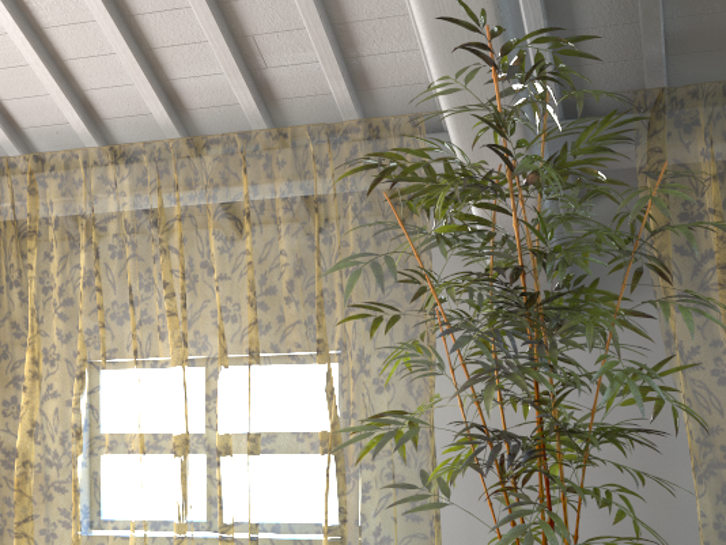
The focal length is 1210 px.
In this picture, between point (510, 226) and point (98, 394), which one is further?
point (98, 394)

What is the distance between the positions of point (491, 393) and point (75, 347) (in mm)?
11648

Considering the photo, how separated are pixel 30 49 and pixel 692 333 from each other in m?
3.13

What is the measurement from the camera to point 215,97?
5.43 m

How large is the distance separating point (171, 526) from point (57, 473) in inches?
65.2

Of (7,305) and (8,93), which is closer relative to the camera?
(8,93)

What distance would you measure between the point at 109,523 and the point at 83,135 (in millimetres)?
7997

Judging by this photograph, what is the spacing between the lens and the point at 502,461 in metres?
3.62

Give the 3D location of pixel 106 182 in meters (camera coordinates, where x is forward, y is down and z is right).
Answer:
(14.16, -1.07, -3.04)

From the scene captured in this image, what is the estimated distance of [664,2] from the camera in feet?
15.6

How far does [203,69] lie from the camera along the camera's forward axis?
5.28 m

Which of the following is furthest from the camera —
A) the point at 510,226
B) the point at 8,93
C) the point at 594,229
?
the point at 8,93

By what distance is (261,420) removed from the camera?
13.3 m

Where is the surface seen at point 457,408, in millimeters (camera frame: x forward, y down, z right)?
(5891, 661, 455)

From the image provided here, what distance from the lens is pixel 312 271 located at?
43.6 ft

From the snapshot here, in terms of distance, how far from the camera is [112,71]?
17.5 feet

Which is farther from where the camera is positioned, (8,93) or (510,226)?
(8,93)

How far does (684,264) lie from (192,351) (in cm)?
555

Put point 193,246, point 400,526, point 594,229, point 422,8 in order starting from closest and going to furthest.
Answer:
point 594,229 < point 422,8 < point 400,526 < point 193,246

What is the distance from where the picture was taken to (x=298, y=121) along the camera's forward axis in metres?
5.53

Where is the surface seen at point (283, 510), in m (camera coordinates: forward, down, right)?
(12.98, 2.58, -0.86)

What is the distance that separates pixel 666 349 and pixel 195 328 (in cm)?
541

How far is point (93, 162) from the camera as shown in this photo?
14.1 meters
